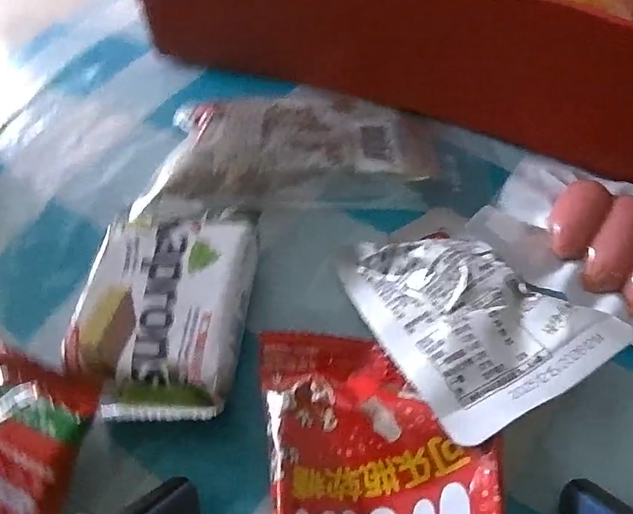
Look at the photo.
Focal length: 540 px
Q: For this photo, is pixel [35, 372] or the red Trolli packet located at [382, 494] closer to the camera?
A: the red Trolli packet located at [382, 494]
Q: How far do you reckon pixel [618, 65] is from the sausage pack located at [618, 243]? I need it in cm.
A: 6.5 centimetres
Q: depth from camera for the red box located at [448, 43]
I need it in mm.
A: 200 millimetres
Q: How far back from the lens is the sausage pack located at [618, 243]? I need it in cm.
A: 16.7 centimetres
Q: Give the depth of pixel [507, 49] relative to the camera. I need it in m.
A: 0.188 metres
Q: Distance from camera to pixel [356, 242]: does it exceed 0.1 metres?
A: yep
